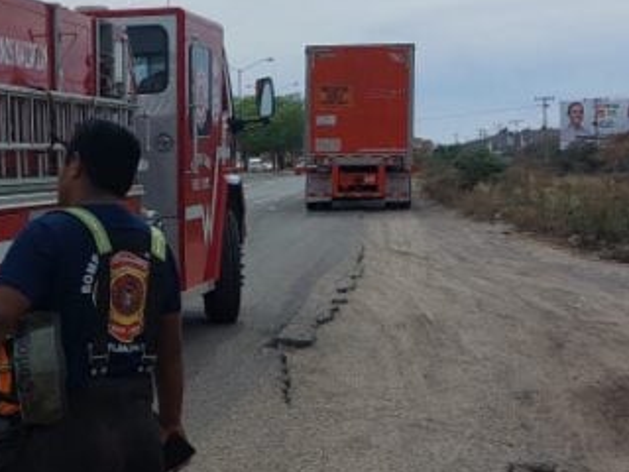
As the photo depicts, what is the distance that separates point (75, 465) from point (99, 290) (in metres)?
0.44

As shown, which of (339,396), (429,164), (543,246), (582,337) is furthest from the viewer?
(429,164)

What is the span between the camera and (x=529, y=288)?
15.8 m

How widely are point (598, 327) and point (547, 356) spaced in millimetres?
1787

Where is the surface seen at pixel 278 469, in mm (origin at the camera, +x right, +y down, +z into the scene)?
(-187, 1161, 7012)

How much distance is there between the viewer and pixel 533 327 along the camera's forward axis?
1229 cm

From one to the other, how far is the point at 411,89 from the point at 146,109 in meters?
25.3

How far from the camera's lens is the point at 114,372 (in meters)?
3.48

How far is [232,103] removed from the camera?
12895 mm

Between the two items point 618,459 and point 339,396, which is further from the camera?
point 339,396

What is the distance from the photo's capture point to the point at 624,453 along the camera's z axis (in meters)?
7.56

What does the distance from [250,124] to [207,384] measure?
4.33 metres

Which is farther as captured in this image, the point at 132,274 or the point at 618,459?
the point at 618,459

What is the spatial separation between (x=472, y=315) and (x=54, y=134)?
19.8 feet

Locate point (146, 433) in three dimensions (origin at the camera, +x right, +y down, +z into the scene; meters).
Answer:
(-0.43, 0.51, 3.54)

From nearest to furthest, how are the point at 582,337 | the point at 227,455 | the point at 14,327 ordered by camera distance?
the point at 14,327, the point at 227,455, the point at 582,337

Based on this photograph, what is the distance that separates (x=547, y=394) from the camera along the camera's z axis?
9138 millimetres

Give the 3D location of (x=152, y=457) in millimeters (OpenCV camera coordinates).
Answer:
(-413, 566, 3546)

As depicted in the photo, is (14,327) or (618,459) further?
(618,459)

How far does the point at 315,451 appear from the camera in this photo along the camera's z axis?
743 cm

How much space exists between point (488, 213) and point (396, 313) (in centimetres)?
2003

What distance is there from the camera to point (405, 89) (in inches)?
1404

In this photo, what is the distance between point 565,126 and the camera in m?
79.8
